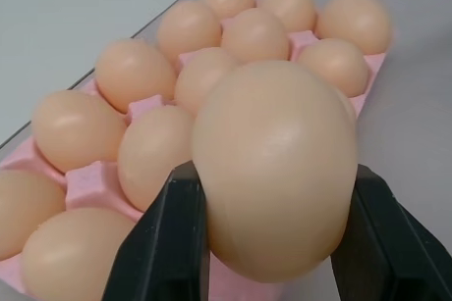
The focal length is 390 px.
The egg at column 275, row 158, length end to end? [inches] 2 inches
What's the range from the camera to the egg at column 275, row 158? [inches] 3 inches
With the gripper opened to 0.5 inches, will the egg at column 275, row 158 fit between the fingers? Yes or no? No
